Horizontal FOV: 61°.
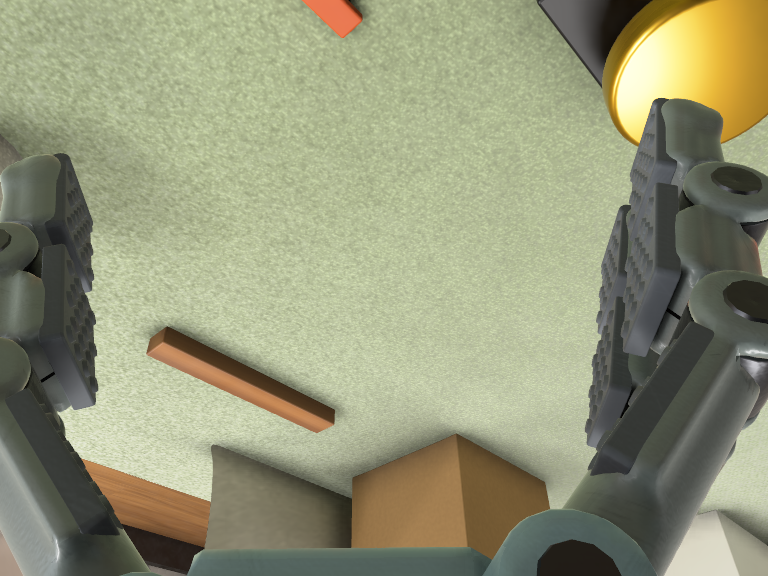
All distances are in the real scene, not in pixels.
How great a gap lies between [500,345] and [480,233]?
162mm

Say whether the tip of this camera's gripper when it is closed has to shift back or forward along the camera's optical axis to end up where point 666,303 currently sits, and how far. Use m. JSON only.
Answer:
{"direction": "back", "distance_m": 0.049}

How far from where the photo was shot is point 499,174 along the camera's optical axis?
1.577 ft

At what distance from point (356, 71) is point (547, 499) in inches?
26.41

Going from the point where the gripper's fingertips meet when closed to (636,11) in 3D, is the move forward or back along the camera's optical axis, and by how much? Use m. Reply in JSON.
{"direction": "forward", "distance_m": 0.187}

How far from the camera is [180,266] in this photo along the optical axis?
1.805ft

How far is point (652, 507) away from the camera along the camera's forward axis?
0.224 ft

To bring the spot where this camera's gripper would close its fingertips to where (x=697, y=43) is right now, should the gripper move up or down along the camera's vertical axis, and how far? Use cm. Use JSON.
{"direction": "up", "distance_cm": 8.9}

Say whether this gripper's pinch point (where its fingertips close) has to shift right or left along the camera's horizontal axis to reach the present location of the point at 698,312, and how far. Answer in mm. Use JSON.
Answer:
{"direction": "right", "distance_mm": 48}

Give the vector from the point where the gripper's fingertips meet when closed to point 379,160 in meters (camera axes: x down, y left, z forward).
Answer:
(-0.070, -0.003, 0.325)

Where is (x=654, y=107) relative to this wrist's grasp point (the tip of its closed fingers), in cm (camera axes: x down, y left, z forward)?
(-1.4, -6.0, -1.5)

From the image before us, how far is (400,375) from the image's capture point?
68.6 centimetres

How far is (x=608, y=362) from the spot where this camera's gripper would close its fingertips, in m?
0.065

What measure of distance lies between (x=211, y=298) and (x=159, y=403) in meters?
0.203

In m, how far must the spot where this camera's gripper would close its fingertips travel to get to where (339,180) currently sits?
0.344

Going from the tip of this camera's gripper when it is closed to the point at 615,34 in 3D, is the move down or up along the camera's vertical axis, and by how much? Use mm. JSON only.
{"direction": "up", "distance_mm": 110}

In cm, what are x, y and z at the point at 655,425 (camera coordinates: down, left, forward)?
(1.5, -3.0, 7.2)

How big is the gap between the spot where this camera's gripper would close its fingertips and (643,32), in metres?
0.215

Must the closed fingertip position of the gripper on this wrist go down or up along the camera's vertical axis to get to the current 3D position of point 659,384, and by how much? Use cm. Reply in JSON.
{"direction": "down", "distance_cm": 3.3}

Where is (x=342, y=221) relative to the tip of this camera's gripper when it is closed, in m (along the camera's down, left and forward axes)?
(-0.031, 0.026, 0.370)
